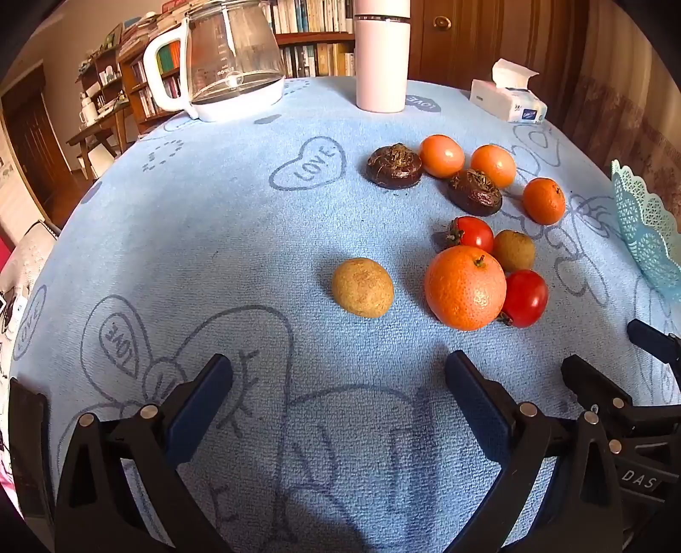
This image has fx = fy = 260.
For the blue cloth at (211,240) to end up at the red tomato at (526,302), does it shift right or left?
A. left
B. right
B
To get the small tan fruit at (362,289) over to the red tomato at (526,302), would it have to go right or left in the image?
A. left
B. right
B
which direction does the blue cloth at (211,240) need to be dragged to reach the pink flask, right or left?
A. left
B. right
B
